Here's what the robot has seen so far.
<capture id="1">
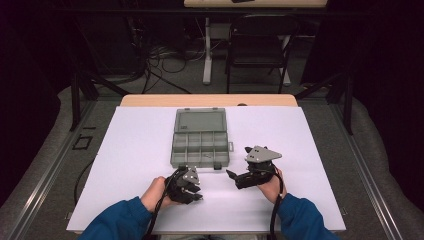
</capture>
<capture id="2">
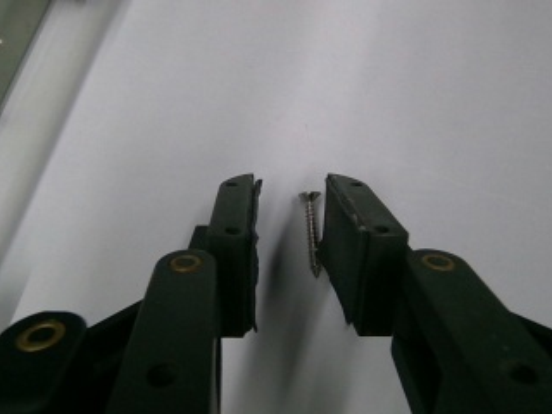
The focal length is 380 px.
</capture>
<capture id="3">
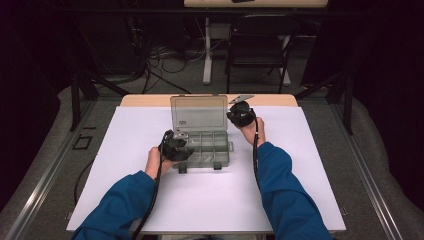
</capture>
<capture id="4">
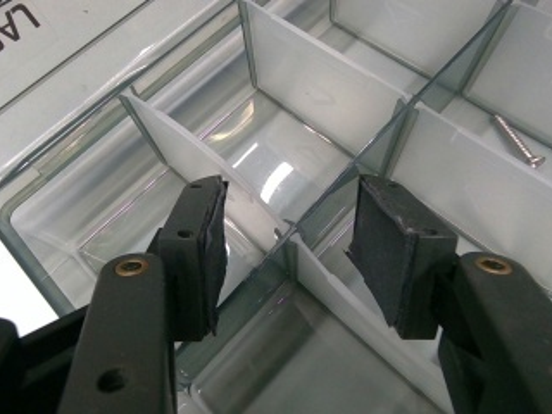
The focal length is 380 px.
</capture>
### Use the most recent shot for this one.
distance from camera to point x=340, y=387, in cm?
10.9 centimeters

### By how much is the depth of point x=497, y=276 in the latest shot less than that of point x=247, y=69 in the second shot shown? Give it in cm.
6.1 centimeters

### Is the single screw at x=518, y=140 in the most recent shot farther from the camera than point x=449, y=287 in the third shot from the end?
yes

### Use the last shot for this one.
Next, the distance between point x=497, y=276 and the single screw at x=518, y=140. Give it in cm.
9.4 centimeters

